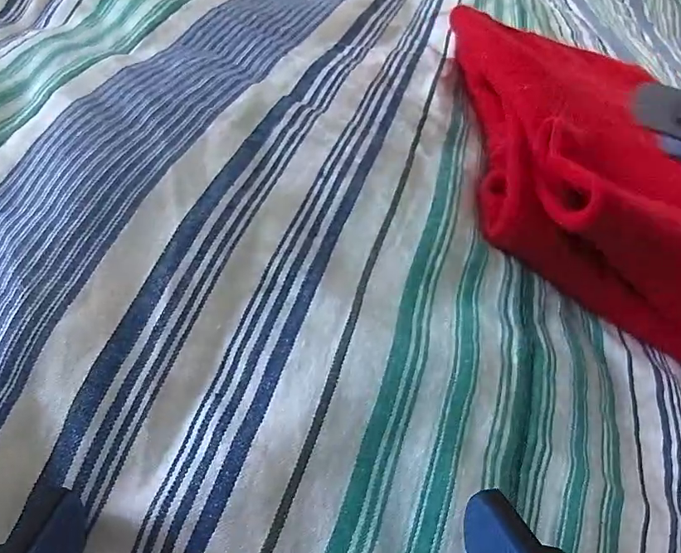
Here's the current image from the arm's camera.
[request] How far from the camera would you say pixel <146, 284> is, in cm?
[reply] 13.1 cm
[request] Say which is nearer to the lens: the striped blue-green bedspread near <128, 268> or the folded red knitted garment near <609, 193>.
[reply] the striped blue-green bedspread
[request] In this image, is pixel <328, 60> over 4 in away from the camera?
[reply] yes
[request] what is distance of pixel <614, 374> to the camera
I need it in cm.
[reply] 17.0 cm
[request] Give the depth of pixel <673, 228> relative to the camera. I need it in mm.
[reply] 177 mm
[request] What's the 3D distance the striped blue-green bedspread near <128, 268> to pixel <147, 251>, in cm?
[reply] 0.8 cm
